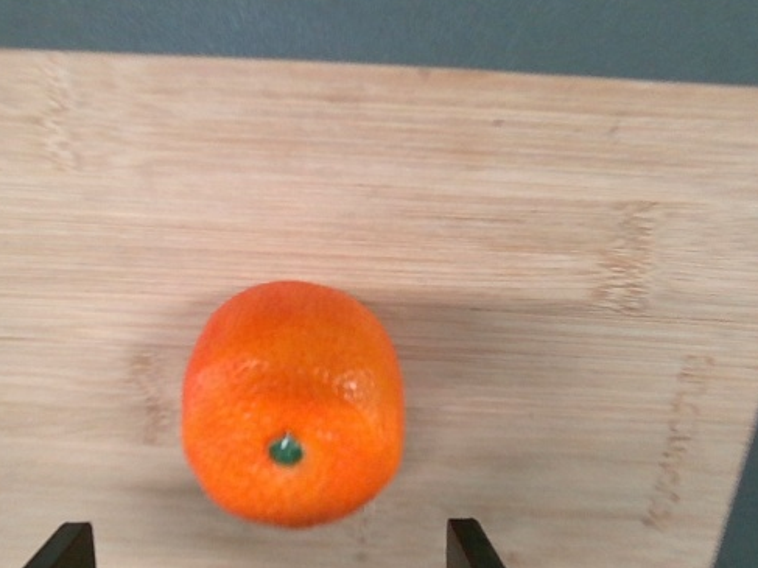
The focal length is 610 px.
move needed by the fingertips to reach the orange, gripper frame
0.6 cm to the right, then 5.0 cm up, then 0.9 cm back
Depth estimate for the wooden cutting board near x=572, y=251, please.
19.3 cm
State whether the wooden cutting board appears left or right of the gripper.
Right
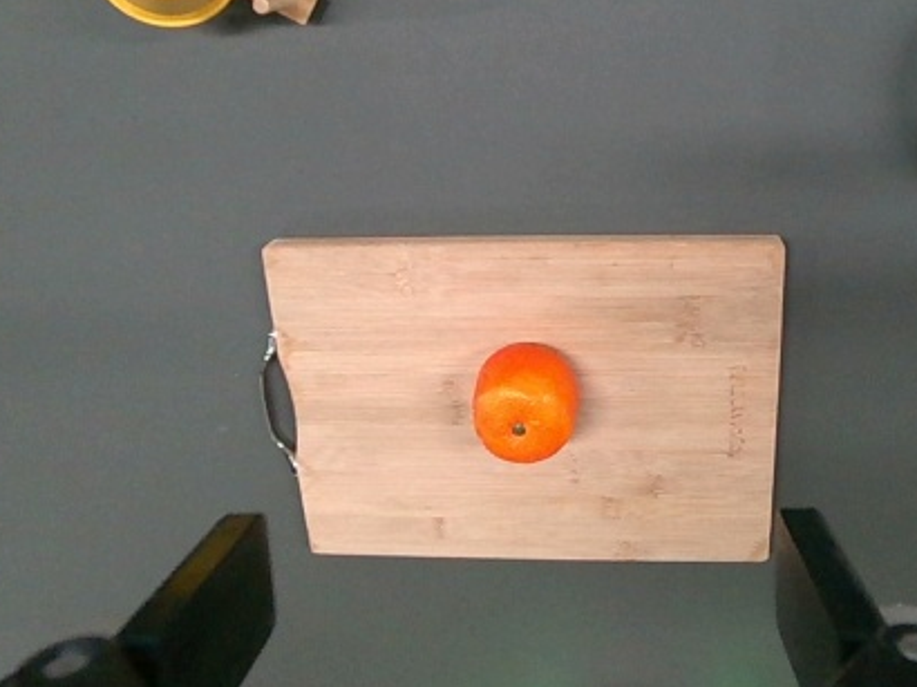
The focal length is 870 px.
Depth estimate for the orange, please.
51.9 cm
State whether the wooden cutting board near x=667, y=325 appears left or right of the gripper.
Right
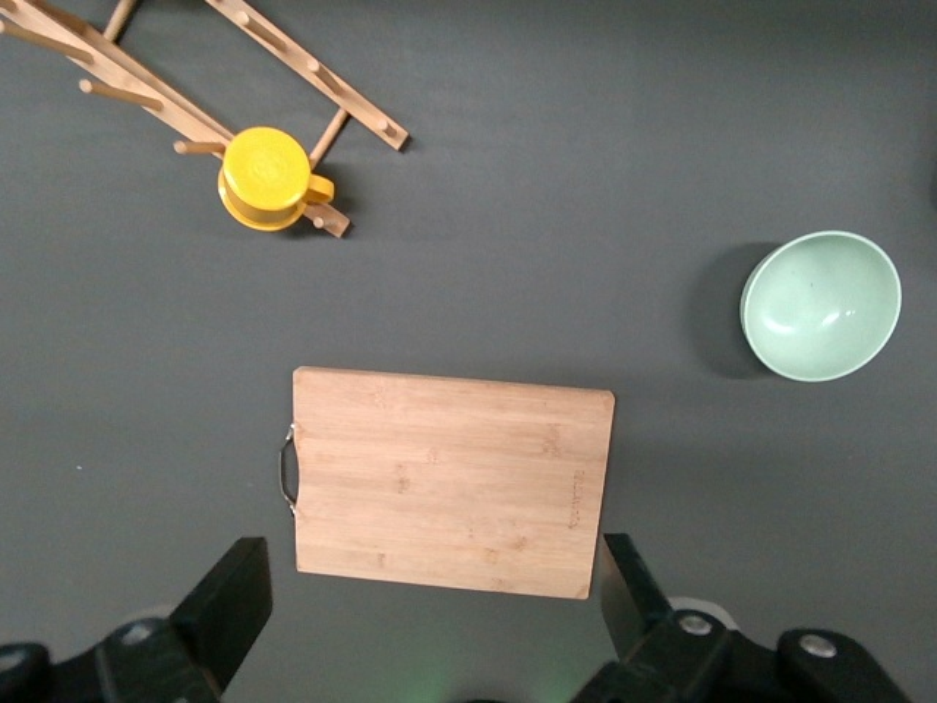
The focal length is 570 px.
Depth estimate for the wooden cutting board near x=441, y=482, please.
60.3 cm
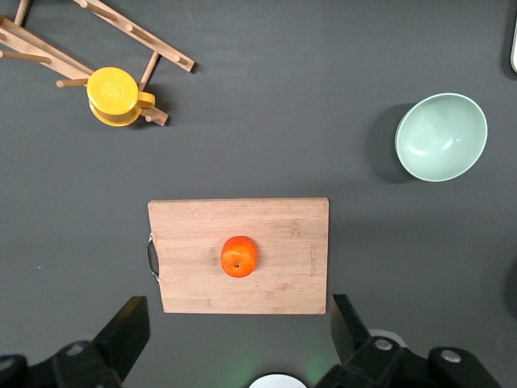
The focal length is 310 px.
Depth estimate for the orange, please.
53.6 cm
